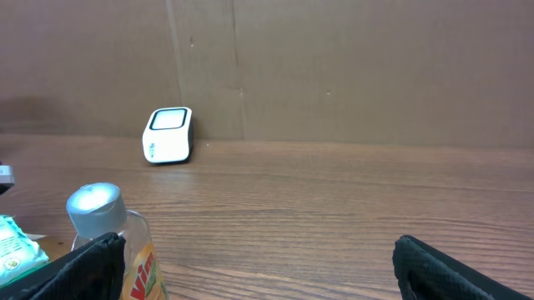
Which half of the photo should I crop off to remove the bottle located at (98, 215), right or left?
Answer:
Left.
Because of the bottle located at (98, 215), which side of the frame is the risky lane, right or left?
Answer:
Left.
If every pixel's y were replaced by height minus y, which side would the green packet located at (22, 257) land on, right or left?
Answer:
Left.
